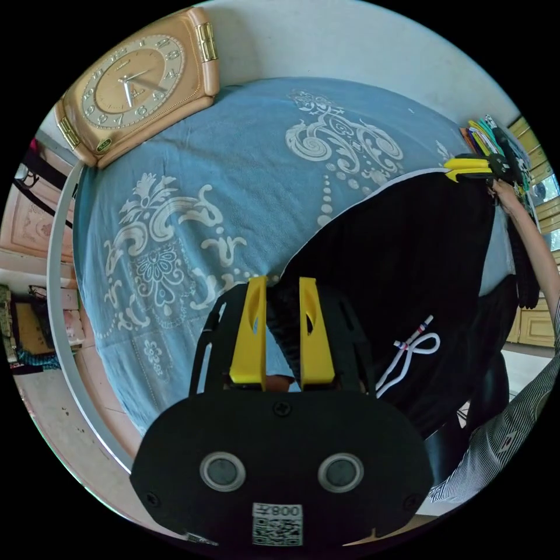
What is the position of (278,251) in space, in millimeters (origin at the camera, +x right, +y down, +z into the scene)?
(-4, -39, 188)

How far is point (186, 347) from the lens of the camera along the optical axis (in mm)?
177

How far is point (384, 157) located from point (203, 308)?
370mm

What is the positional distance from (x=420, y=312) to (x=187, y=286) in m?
0.295

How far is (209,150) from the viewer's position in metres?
0.192

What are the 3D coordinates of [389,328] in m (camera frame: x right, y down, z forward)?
(0.127, 0.052, 0.164)

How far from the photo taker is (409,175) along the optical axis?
0.634ft

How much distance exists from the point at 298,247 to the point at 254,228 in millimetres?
58

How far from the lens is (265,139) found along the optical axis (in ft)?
0.643

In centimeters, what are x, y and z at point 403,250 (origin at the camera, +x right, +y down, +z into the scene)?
(15.1, -4.2, 16.7)

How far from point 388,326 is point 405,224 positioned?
132mm

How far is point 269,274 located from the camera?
0.185 meters

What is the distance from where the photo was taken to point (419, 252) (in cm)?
16.8

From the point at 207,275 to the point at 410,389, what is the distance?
31.4cm

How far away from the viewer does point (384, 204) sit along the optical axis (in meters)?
0.171

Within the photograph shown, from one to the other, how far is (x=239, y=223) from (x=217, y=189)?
0.064m

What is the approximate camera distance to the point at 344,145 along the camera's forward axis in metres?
0.199

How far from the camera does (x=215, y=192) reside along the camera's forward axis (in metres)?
0.190
